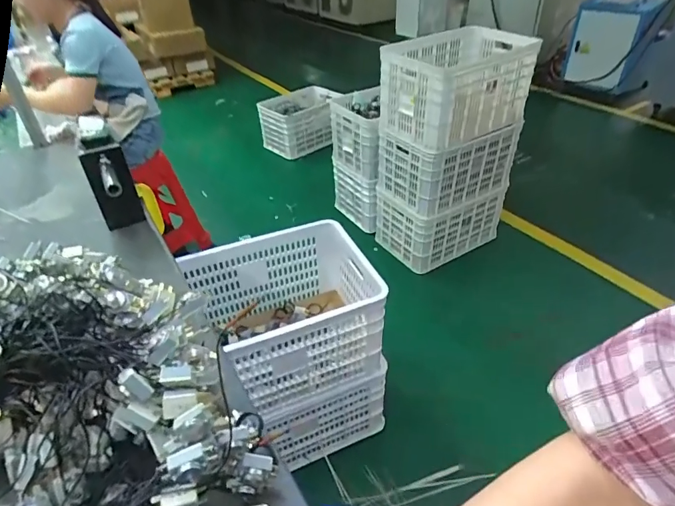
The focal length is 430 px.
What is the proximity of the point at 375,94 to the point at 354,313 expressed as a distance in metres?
1.303

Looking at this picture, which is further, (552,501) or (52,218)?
(52,218)

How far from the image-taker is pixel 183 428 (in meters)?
0.480

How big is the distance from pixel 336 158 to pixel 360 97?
0.299m

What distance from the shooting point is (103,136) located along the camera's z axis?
3.150ft

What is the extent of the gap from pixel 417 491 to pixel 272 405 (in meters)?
0.543

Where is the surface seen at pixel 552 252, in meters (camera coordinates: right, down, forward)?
(1.093, -0.005, 2.197)

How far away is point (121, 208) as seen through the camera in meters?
1.014

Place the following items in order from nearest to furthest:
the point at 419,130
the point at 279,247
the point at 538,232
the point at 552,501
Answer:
the point at 552,501, the point at 279,247, the point at 419,130, the point at 538,232

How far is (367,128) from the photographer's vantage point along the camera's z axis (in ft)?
5.813

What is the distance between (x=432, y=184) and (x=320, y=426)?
94.7cm

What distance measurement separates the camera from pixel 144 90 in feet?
5.539

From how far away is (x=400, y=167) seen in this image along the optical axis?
1674mm

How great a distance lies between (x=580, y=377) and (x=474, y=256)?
1872 mm

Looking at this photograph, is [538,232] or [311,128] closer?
[538,232]

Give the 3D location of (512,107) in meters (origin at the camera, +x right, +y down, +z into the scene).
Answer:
(0.687, -0.572, 1.701)

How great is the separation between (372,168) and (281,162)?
102.0 centimetres

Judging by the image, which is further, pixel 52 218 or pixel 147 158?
pixel 147 158

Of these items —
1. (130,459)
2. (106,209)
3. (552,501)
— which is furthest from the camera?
(106,209)

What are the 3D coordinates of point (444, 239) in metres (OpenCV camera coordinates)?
(0.457, -0.058, 1.842)

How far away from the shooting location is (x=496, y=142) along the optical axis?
176.0cm

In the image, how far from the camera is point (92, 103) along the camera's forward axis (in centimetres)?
162.6

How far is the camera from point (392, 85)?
154.5cm
